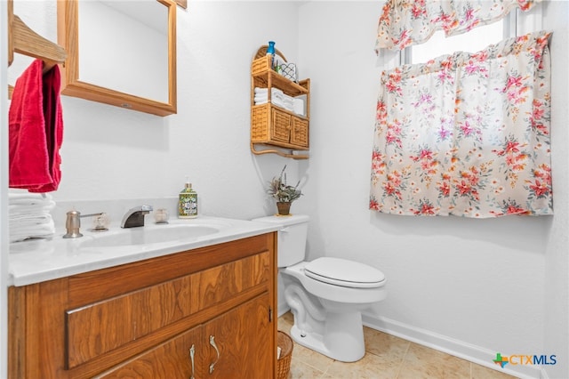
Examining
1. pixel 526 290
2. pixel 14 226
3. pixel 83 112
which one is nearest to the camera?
pixel 14 226

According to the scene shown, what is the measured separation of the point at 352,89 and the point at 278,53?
582 mm

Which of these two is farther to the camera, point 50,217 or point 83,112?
point 83,112

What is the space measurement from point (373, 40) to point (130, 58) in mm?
1554

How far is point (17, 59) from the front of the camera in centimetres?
86

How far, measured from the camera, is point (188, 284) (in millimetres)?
761

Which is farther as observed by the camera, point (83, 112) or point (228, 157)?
point (228, 157)

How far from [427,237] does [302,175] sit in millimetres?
992

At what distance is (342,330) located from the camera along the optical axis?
1569 millimetres

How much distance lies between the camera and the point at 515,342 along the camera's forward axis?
1.48m

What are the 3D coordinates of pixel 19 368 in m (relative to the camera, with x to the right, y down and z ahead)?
(-0.47, 0.32, 0.49)

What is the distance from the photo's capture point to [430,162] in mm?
1652

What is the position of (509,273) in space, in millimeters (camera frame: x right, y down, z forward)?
(1220, 455, 1484)

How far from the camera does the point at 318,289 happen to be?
5.02 feet

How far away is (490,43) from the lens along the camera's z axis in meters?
1.56

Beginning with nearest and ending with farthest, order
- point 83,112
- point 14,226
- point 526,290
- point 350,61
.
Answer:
point 14,226 < point 83,112 < point 526,290 < point 350,61

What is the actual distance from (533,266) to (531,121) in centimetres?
74

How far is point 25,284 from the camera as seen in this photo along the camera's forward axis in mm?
473

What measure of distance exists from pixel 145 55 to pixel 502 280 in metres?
2.10

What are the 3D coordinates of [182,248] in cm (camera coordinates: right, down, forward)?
(-27, 16, 74)

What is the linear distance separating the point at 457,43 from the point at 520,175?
866 mm

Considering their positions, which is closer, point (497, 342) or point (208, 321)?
point (208, 321)

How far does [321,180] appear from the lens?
7.01 ft
